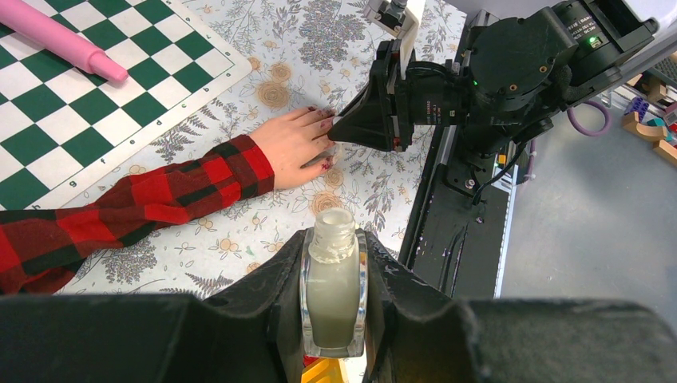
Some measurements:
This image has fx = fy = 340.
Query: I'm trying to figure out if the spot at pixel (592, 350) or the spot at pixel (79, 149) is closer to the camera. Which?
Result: the spot at pixel (592, 350)
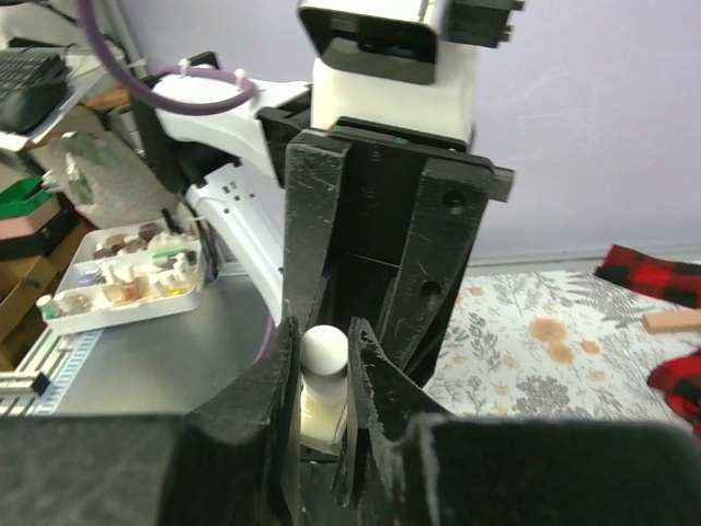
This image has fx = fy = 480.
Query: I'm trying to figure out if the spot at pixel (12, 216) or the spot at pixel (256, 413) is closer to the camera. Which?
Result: the spot at pixel (256, 413)
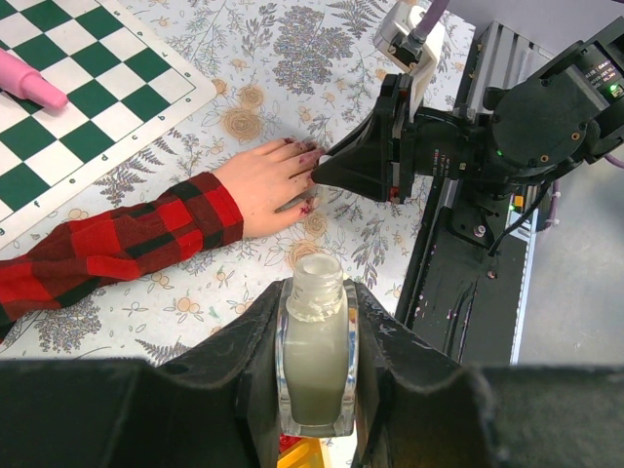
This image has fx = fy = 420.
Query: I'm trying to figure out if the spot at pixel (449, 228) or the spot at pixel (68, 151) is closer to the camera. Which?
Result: the spot at pixel (68, 151)
